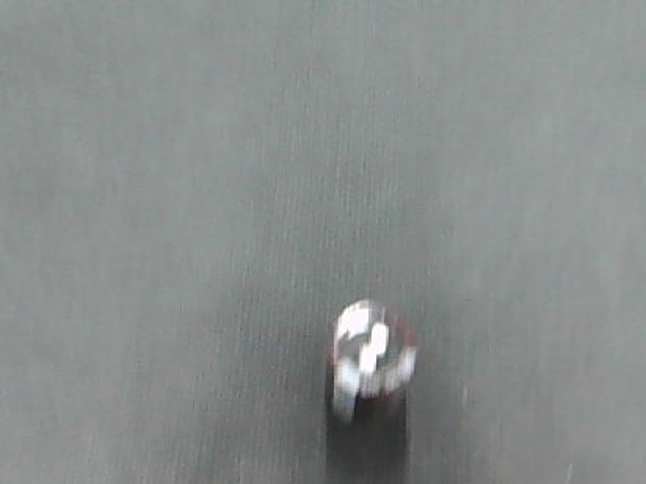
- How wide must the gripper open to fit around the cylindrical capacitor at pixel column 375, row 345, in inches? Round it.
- 1 inch
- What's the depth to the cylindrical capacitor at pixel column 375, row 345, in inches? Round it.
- 10 inches
